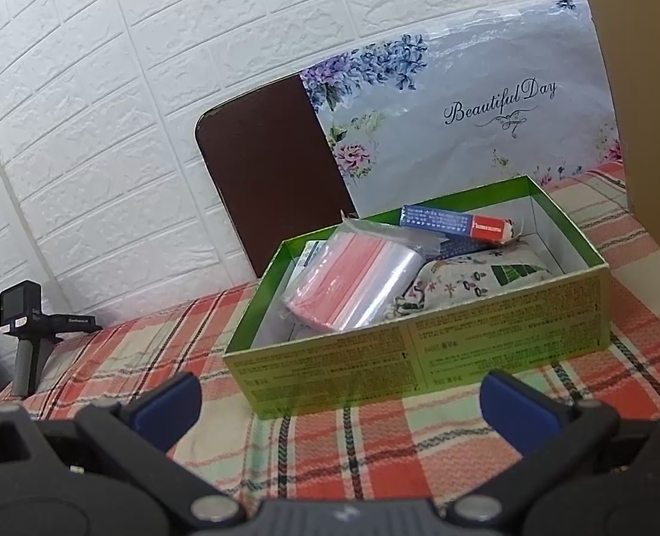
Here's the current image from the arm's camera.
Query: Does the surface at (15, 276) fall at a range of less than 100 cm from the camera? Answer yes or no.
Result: yes
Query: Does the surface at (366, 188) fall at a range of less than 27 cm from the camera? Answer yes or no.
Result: no
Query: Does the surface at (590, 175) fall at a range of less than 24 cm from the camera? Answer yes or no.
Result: no
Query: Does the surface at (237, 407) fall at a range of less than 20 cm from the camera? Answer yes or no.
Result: no
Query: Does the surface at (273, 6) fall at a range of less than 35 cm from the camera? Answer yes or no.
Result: no
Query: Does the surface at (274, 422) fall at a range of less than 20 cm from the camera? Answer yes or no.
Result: no
